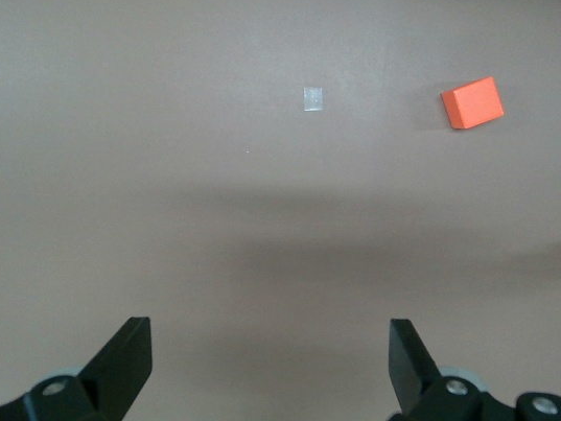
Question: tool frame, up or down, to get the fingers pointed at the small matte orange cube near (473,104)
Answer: Up

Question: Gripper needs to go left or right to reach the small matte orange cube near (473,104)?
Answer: Right

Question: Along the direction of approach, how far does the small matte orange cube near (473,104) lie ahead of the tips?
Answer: 32.9 centimetres

